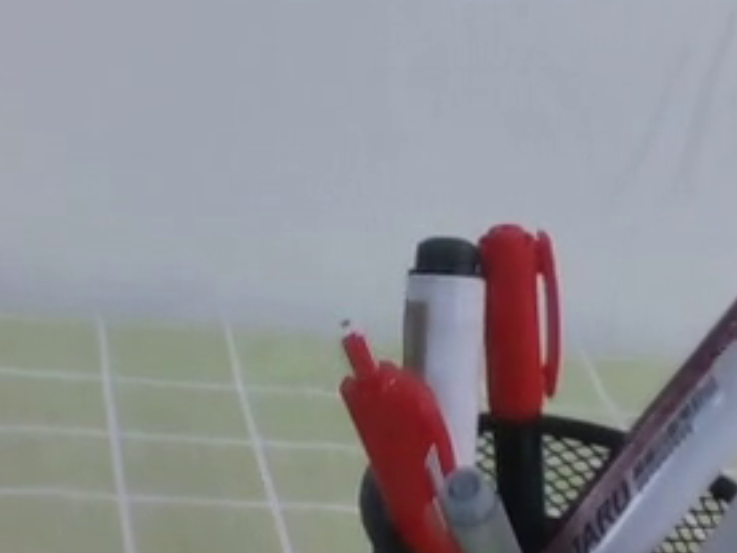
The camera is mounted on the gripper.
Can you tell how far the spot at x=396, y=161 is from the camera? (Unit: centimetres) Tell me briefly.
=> The spot at x=396, y=161 is at a depth of 60.9 centimetres.
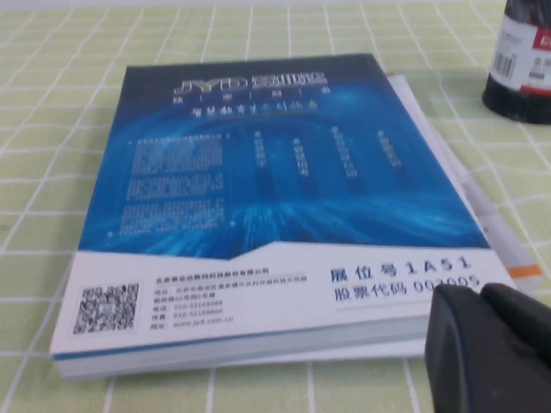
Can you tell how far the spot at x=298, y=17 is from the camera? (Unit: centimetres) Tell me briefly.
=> The spot at x=298, y=17 is at a depth of 66.6 centimetres.
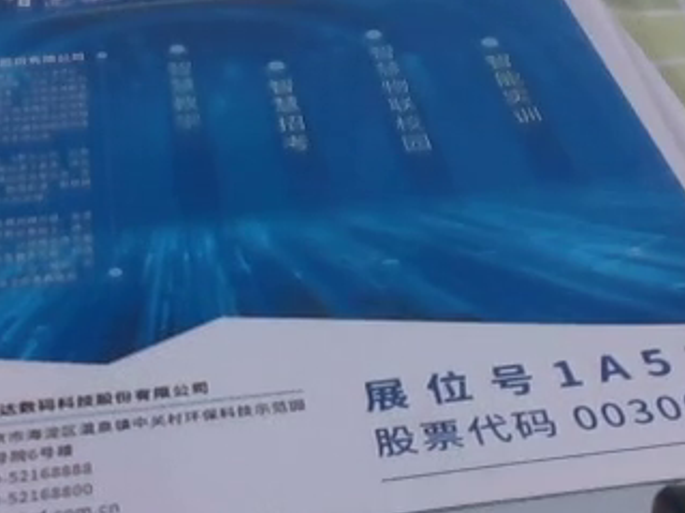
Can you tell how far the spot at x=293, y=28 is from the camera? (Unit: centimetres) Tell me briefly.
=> The spot at x=293, y=28 is at a depth of 36.0 centimetres.
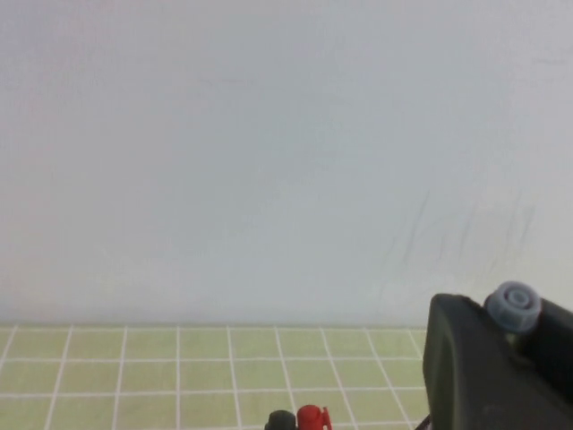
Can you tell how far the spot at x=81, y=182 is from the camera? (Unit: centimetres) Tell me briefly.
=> The spot at x=81, y=182 is at a depth of 45.1 centimetres.
